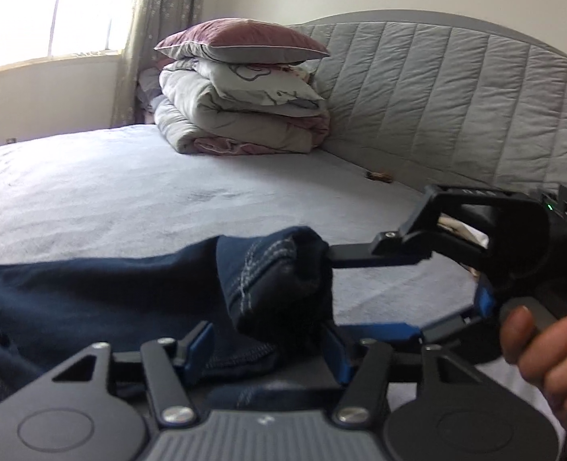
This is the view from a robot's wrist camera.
the quilted grey headboard at pixel (x=450, y=105) z-depth: 73.0 cm.
true distance the grey bed at pixel (x=108, y=198) to the mauve pillow at pixel (x=242, y=39): 54.4 cm.
the grey bed at pixel (x=108, y=198) camera depth: 48.7 cm.
